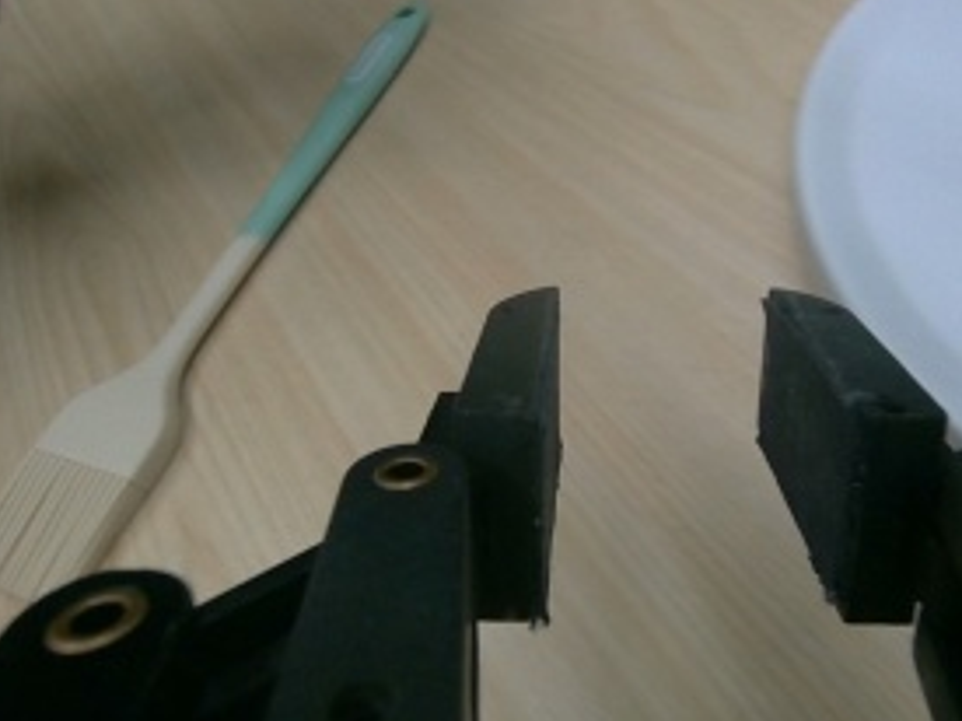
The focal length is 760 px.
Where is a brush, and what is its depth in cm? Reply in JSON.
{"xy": [82, 484], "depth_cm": 17.0}
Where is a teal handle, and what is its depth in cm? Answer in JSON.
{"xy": [383, 54], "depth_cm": 24.2}
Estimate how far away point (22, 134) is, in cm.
26.2
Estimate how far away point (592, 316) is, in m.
0.180
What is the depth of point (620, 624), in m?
0.140
